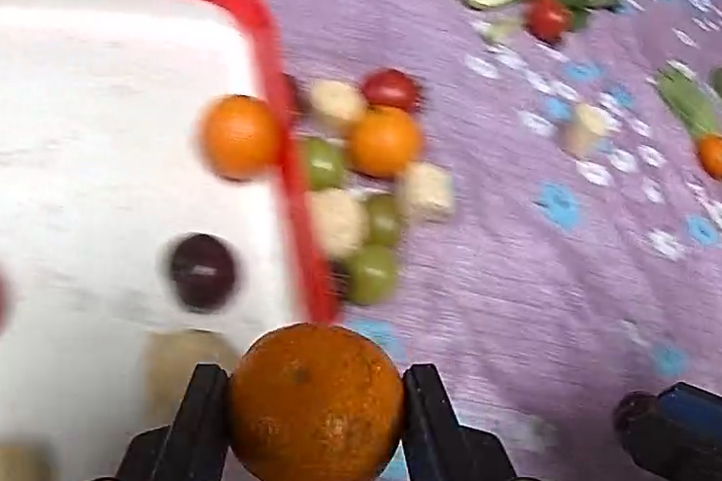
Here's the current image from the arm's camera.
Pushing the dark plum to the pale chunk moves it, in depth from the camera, farther
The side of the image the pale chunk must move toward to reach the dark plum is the left.
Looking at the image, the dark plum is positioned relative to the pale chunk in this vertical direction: down.
